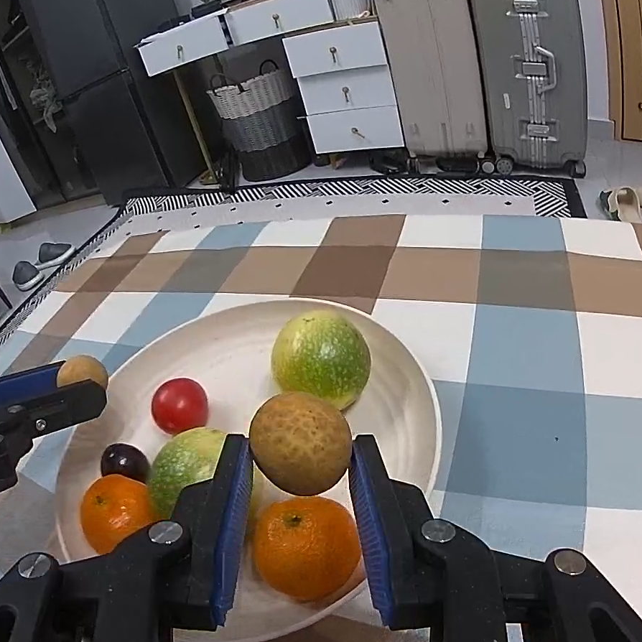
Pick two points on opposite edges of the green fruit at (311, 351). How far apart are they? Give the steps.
Actual size ≈ 4.7 cm
Edge pixels: (276, 340), (370, 370)
Apparent size = √((370 - 276)² + (370 - 340)²) = 99 px
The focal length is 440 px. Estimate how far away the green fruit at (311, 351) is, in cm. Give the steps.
Distance from the camera = focal length · actual size / apparent size = 440 · 4.7 / 99 = 20.9 cm
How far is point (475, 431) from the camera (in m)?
0.195
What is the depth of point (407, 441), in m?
0.194
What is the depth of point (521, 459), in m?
0.177
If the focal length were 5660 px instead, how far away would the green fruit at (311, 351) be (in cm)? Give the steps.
Distance from the camera = focal length · actual size / apparent size = 5660 · 4.7 / 99 = 268.7 cm
